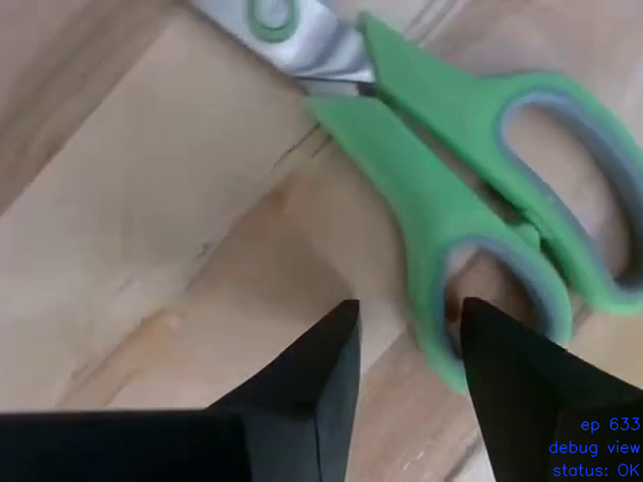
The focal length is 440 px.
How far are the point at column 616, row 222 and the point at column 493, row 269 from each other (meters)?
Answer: ~0.038 meters
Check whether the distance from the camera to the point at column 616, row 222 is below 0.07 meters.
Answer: no
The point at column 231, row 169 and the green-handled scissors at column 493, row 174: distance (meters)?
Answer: 0.061 meters
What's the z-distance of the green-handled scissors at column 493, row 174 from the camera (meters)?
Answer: 0.098 meters, roughly.
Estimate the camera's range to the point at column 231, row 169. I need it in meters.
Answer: I'd say 0.101 meters.
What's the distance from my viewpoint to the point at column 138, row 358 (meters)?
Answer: About 0.106 meters.
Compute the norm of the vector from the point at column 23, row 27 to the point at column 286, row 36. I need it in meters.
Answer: My estimate is 0.052 meters.
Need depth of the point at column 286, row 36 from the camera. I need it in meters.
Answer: It's about 0.097 meters away.
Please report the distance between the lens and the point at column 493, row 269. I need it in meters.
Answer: Looks like 0.110 meters.
